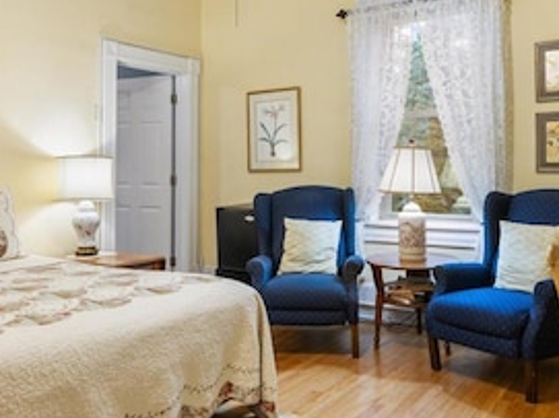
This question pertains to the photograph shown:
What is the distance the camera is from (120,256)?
4.30 meters

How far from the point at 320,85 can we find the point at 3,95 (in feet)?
7.65

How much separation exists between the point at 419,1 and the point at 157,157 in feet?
8.67

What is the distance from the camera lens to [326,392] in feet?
10.9

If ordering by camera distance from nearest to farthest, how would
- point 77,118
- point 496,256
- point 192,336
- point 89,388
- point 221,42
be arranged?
1. point 89,388
2. point 192,336
3. point 496,256
4. point 77,118
5. point 221,42

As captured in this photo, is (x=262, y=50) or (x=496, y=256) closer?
(x=496, y=256)

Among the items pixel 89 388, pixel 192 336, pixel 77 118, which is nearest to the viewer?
pixel 89 388

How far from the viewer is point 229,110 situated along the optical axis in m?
5.42

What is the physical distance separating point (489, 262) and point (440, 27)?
168cm

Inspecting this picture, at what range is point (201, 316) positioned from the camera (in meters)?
2.49

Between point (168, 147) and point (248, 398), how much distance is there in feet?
10.6

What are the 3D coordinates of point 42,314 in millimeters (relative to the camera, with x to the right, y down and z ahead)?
(-854, 374, 2237)

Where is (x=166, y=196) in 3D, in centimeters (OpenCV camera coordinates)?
(-102, -12, 550)

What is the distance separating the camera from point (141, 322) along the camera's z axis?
2253 mm

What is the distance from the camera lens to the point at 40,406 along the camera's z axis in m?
1.87

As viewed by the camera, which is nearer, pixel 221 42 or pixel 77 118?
pixel 77 118

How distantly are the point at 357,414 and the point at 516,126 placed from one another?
223cm

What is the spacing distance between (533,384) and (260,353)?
142cm

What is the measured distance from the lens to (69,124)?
445 cm

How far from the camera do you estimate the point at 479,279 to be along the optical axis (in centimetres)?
374

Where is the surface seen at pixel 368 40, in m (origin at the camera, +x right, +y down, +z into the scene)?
(0.67, -1.28, 4.55)

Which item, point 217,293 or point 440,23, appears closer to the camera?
point 217,293

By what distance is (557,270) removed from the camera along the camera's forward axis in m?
2.27
